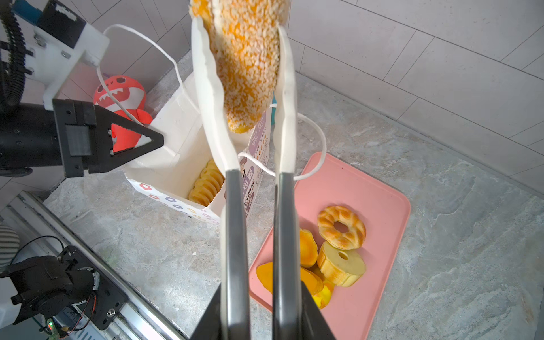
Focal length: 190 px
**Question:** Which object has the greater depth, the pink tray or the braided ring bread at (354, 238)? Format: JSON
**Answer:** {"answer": "pink tray"}

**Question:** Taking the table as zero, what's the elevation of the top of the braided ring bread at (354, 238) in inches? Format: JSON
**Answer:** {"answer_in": 2.7}

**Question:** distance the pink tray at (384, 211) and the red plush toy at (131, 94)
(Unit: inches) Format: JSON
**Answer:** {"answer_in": 28.0}

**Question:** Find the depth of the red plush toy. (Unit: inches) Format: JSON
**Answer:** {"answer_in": 20.0}

